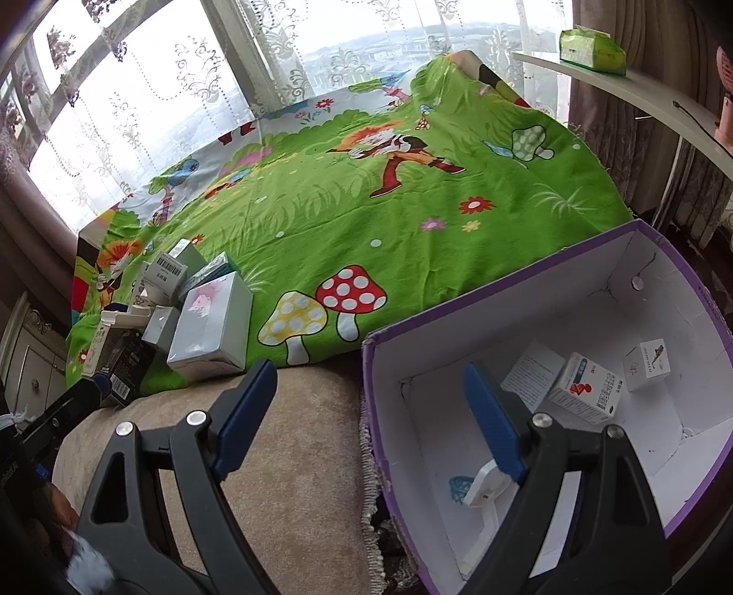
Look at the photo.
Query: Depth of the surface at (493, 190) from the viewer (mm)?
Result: Somewhere near 267mm.
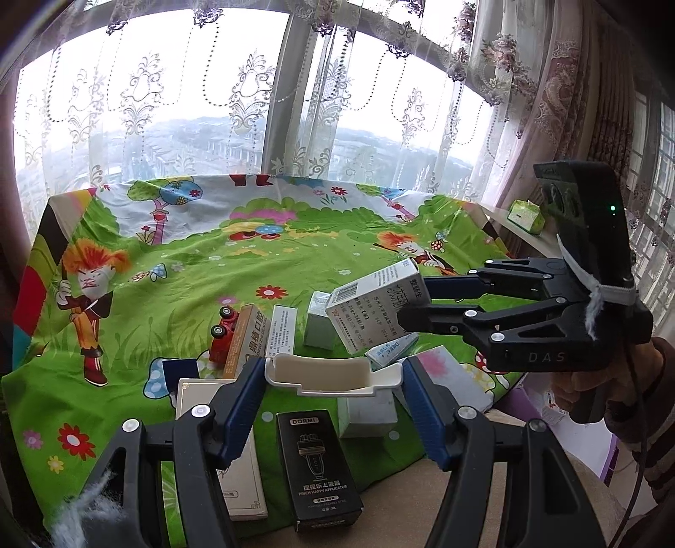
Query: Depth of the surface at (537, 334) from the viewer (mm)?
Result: Somewhere near 98mm.
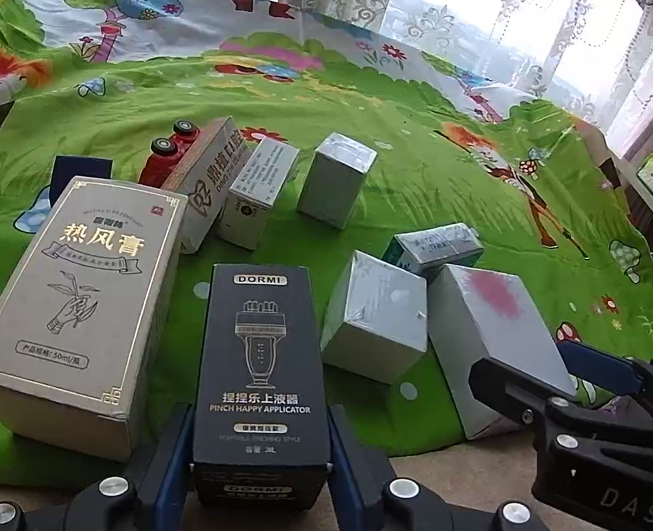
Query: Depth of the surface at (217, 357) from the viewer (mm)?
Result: Somewhere near 111mm.
